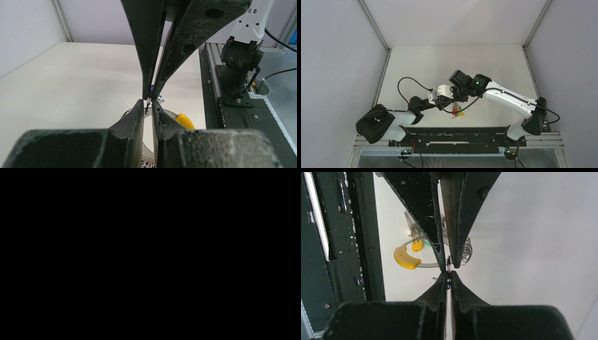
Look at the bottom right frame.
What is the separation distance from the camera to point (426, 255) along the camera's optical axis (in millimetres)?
334

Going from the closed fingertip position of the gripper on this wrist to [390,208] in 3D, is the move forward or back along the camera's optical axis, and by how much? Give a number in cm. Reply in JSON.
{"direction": "forward", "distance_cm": 13.3}

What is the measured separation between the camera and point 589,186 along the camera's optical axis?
0.359m

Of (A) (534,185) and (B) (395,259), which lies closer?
(B) (395,259)

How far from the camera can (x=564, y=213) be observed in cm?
37.2

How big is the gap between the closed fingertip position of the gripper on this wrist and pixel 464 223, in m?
0.064

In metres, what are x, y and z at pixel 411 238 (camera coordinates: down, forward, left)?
(-0.036, 0.312, 0.082)

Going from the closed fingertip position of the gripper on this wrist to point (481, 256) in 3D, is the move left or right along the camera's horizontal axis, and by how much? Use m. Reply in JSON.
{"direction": "right", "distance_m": 0.077}

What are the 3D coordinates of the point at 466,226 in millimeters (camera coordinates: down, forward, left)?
(-20, 102, -10)

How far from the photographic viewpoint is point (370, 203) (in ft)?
0.906

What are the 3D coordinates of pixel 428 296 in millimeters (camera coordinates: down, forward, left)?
(22, 83, 12)

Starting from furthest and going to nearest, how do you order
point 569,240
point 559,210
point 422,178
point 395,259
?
1. point 569,240
2. point 559,210
3. point 395,259
4. point 422,178

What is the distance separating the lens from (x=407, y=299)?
367 mm

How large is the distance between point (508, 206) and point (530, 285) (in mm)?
247

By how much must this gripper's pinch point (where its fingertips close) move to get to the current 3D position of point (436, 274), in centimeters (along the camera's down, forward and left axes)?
(2.6, 20.7, 3.2)

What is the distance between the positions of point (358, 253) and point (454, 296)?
28.5 centimetres

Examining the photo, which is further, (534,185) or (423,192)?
(534,185)

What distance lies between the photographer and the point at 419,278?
0.351m

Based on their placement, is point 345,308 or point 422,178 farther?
point 422,178

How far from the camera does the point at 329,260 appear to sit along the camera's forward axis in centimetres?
28.9

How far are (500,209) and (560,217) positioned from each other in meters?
0.173

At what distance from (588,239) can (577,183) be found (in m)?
0.170

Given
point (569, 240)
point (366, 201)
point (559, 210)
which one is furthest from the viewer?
point (569, 240)

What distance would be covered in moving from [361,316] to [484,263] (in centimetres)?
35.8

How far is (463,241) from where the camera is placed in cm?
11.3

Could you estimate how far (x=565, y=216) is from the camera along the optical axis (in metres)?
0.375

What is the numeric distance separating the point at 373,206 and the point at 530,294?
47.0cm
